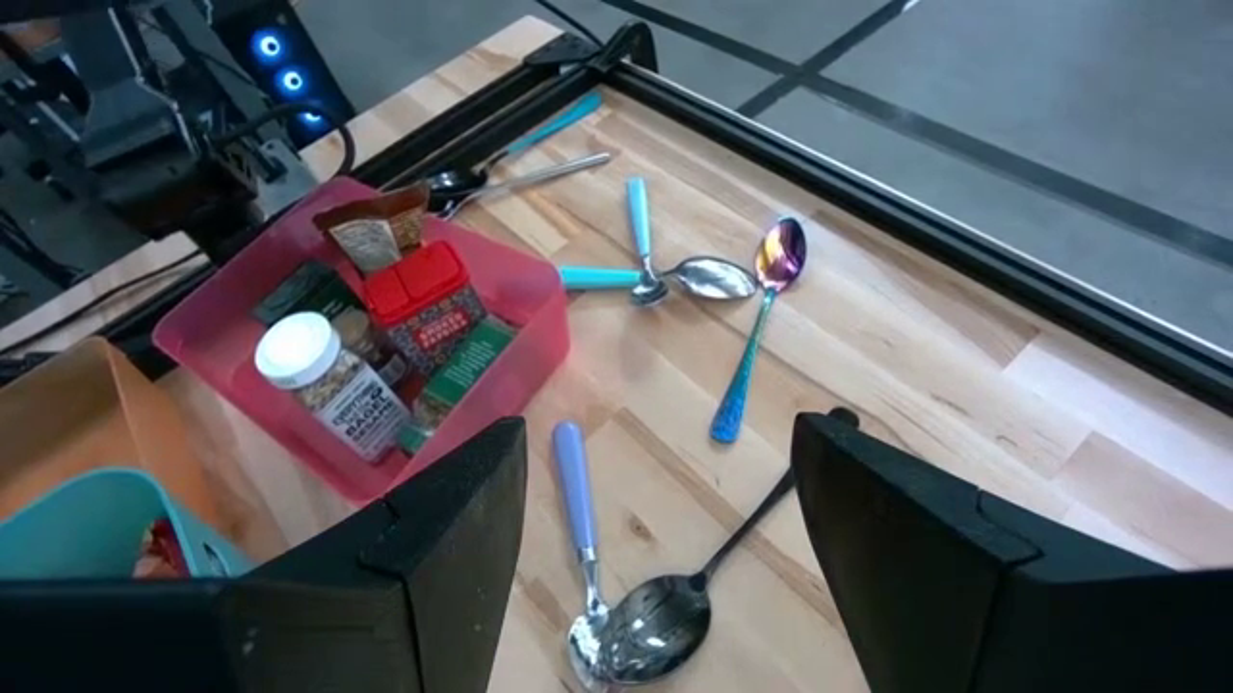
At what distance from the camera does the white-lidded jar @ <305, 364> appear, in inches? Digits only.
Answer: 13.3
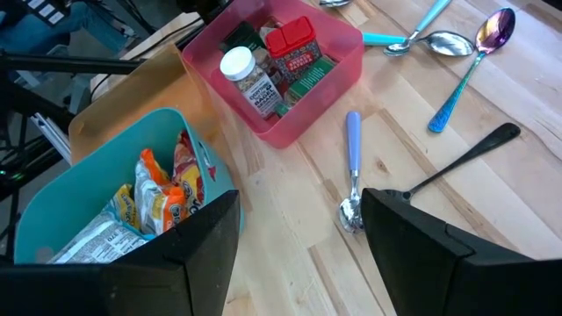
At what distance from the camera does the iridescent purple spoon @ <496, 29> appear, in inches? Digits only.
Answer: 13.4
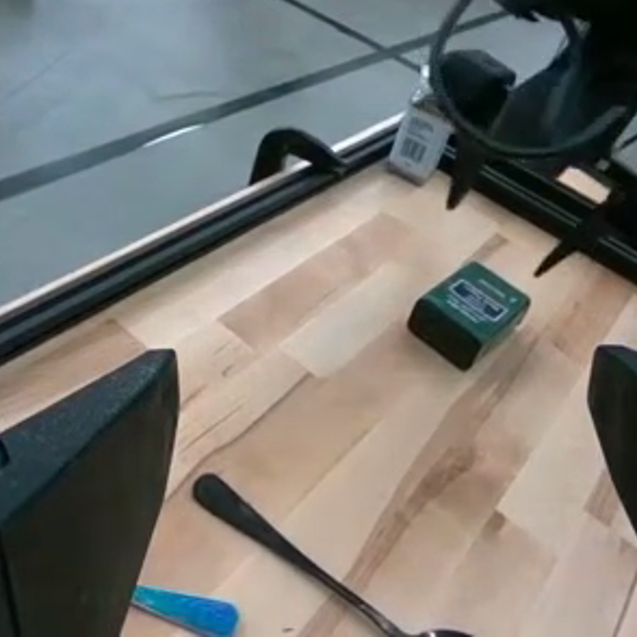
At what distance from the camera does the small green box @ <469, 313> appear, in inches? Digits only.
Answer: 20.2
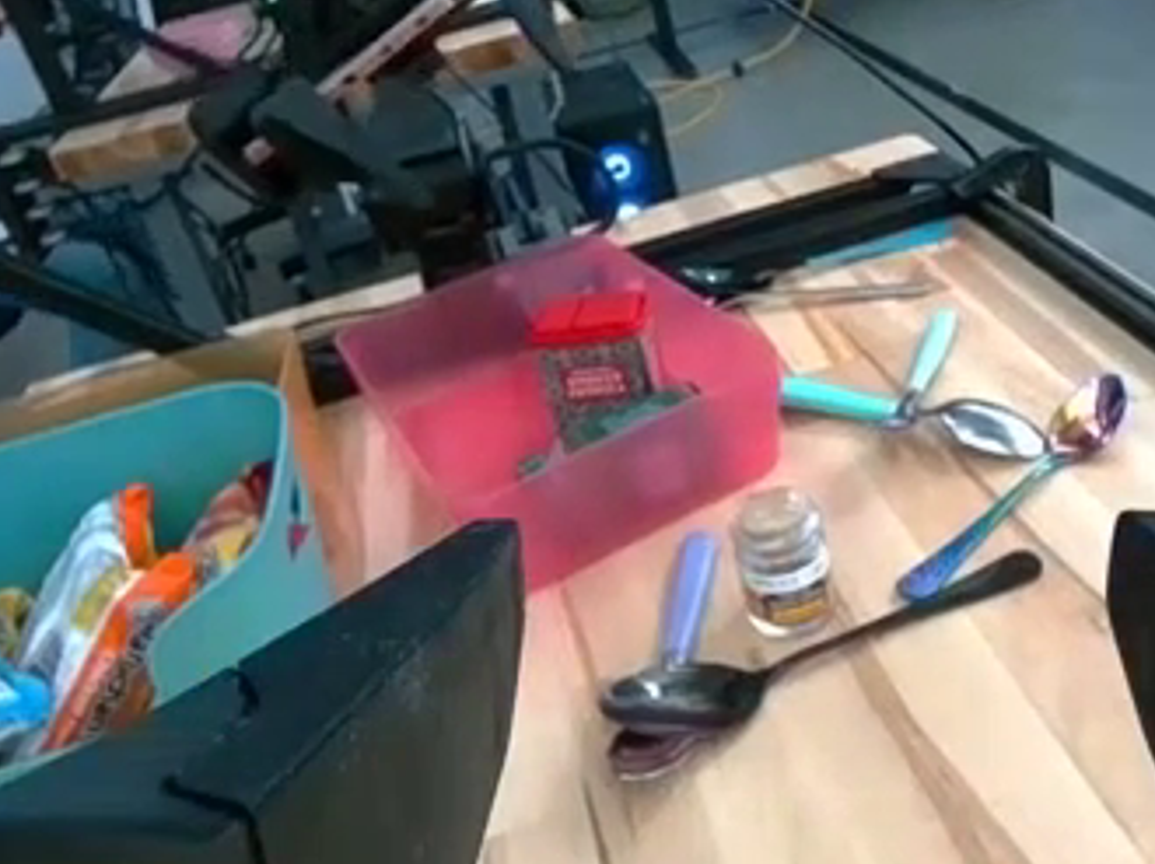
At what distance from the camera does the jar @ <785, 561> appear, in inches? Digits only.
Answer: 19.9
